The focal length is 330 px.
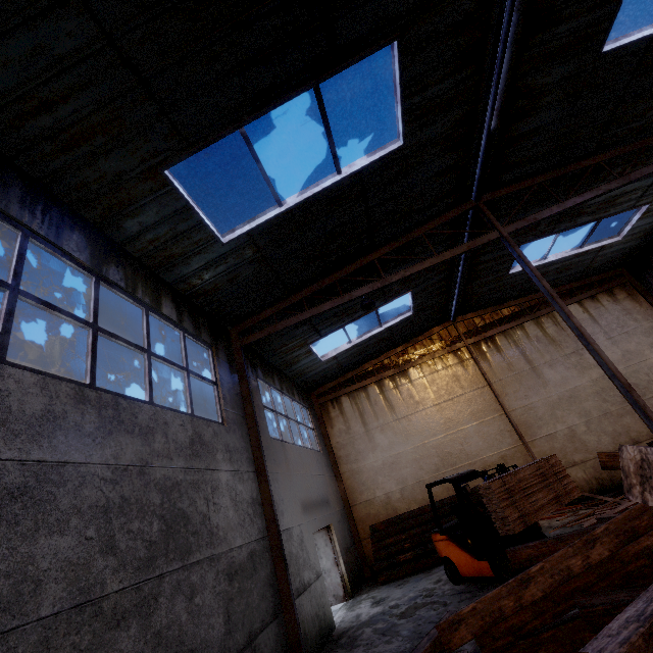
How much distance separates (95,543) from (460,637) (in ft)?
13.3

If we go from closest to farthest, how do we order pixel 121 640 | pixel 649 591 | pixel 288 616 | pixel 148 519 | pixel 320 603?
pixel 649 591, pixel 121 640, pixel 148 519, pixel 288 616, pixel 320 603

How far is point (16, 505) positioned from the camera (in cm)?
302

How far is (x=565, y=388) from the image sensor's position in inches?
550

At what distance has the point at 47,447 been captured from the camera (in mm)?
3484

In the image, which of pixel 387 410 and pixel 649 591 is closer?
pixel 649 591

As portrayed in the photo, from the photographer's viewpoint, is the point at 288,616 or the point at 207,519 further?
the point at 288,616

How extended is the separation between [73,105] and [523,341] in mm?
16991

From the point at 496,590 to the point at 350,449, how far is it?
1190 cm

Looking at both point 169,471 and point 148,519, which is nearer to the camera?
point 148,519

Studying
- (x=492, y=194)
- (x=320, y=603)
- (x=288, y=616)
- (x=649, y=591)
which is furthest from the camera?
(x=492, y=194)

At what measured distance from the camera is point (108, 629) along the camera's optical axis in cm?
335

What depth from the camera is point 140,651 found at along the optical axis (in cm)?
356

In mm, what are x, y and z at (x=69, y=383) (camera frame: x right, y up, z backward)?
(-3171, -700, -4035)

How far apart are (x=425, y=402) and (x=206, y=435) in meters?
11.3

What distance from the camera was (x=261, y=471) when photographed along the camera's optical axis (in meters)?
7.71

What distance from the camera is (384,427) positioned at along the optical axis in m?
15.2

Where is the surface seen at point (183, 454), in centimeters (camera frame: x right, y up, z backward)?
(-242, -216, -551)

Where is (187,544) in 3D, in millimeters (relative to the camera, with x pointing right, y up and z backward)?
(-2049, -3206, -4805)

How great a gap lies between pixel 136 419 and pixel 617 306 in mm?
18982

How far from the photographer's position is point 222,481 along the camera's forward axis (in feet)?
20.7

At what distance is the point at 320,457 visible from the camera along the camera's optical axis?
13.7 metres

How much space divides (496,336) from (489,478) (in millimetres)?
9540
